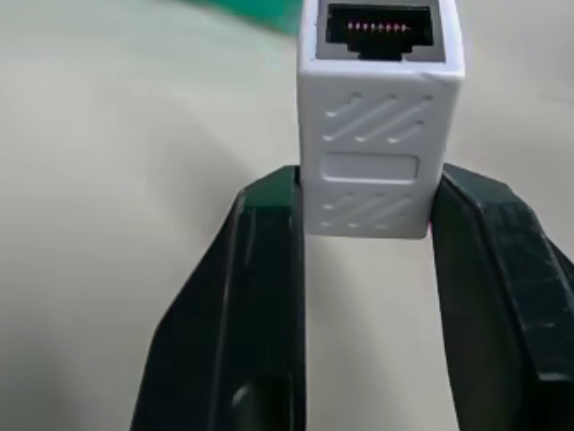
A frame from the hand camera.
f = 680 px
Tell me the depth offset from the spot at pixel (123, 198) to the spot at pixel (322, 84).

-0.07 m

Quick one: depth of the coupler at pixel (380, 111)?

0.09 m

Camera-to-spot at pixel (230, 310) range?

0.07 m

